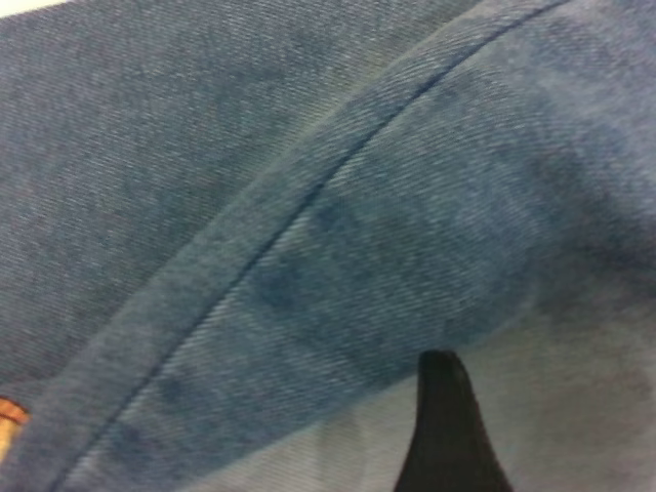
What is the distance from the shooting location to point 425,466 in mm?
86

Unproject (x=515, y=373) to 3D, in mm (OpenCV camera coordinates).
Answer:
(37, 25, 129)

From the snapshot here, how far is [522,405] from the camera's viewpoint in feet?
0.421

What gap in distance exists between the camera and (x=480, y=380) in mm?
129

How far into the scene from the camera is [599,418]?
12.6cm

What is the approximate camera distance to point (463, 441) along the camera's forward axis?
9.3cm

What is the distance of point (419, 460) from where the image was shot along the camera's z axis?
8.8 cm

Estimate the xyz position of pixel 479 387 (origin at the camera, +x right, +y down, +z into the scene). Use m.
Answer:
(0.030, 0.028, 0.129)

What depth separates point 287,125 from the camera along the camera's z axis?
148 millimetres

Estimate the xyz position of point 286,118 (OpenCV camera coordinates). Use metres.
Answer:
(-0.011, -0.032, 0.148)

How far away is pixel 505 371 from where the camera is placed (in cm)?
12.9

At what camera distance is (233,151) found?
14.8 centimetres
